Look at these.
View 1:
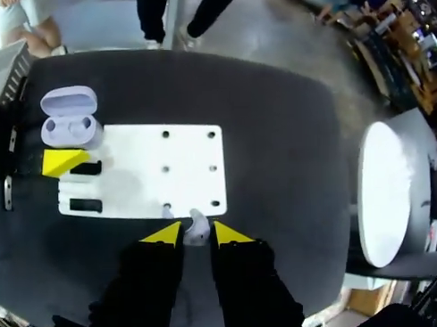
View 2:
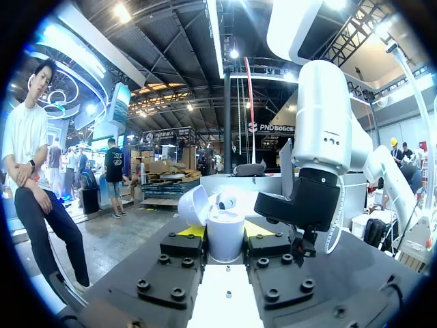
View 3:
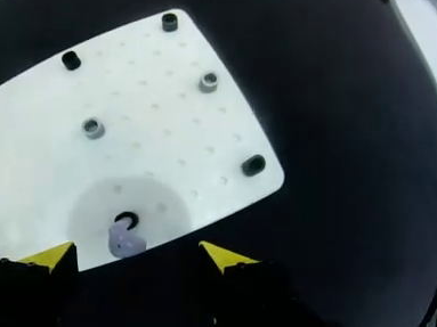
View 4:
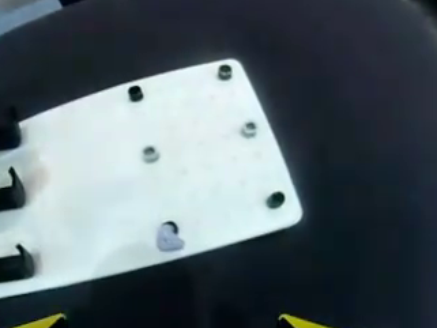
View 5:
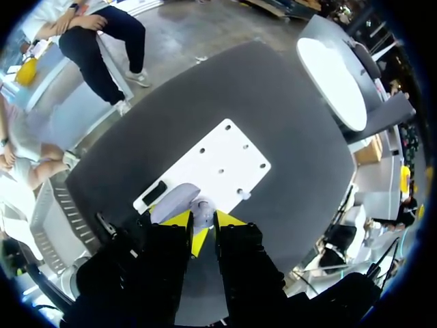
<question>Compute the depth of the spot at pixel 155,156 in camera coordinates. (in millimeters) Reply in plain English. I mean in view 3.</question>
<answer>Somewhere near 136 millimetres.</answer>
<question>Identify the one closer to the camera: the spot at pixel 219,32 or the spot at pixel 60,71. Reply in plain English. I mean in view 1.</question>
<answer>Going with the spot at pixel 60,71.</answer>
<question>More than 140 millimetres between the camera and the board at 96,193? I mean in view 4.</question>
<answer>Yes.</answer>
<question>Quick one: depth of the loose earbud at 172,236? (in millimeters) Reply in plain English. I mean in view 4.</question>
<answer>Around 194 millimetres.</answer>
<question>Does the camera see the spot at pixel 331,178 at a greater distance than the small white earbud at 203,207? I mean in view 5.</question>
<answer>Yes.</answer>
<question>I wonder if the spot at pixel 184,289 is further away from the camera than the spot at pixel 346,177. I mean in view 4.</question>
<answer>No.</answer>
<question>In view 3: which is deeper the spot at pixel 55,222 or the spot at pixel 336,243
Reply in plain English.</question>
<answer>Probably the spot at pixel 336,243.</answer>
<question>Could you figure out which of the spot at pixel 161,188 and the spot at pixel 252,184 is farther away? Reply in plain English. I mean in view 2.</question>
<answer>The spot at pixel 161,188 is the farther one.</answer>
